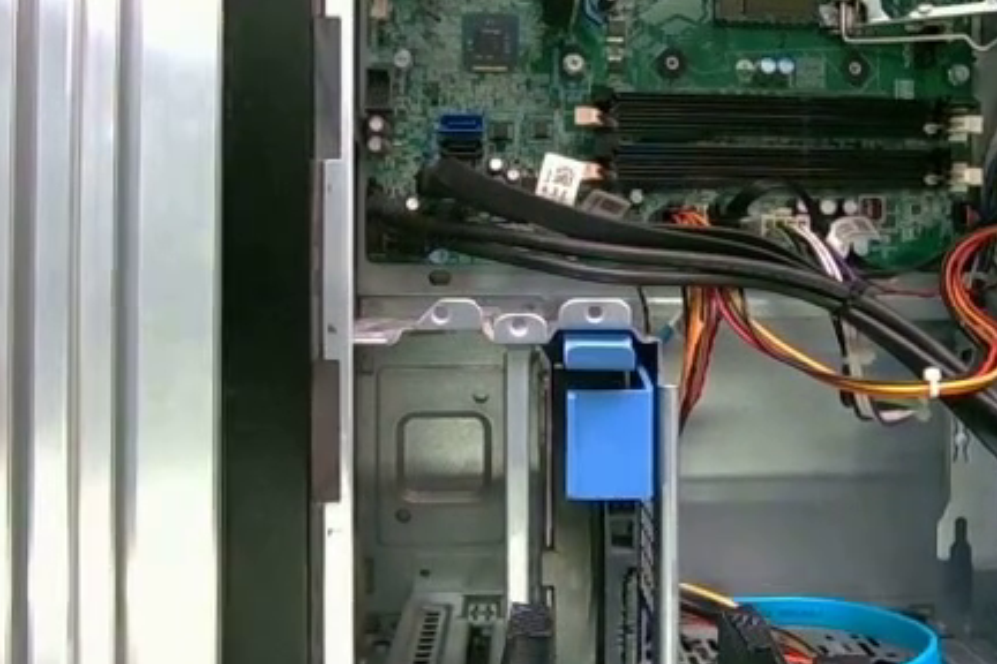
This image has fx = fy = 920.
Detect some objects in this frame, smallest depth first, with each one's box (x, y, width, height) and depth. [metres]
black RAM module: [600, 143, 351, 48], 0.353 m
black RAM module: [598, 92, 353, 51], 0.353 m
silver metal panel: [353, 334, 180, 279], 0.368 m
silver metal panel: [679, 316, 267, 290], 0.383 m

